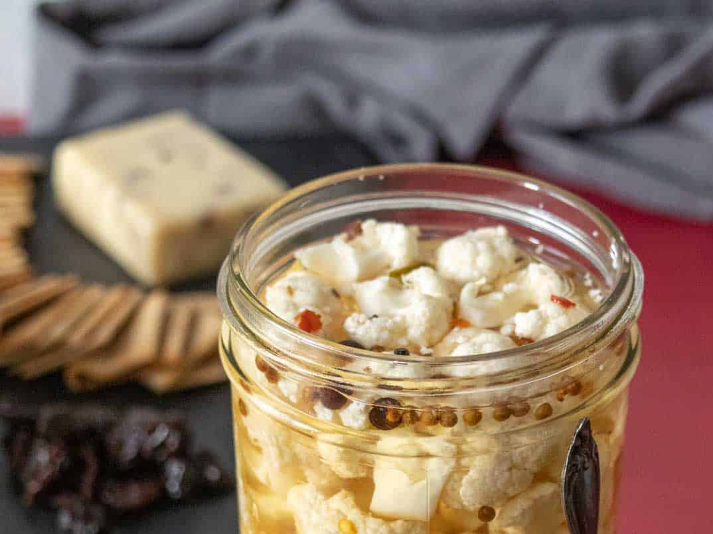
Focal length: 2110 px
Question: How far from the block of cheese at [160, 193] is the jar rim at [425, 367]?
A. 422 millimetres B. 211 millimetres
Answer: A. 422 millimetres

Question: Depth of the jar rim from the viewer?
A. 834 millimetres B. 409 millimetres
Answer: B. 409 millimetres

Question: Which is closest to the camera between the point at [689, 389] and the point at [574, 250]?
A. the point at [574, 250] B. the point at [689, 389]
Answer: A. the point at [574, 250]

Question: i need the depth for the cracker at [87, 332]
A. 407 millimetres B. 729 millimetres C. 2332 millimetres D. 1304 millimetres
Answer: B. 729 millimetres

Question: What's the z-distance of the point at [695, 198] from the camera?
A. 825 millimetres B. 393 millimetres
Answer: A. 825 millimetres

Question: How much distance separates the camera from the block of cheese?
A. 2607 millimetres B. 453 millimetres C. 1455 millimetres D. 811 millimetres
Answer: D. 811 millimetres

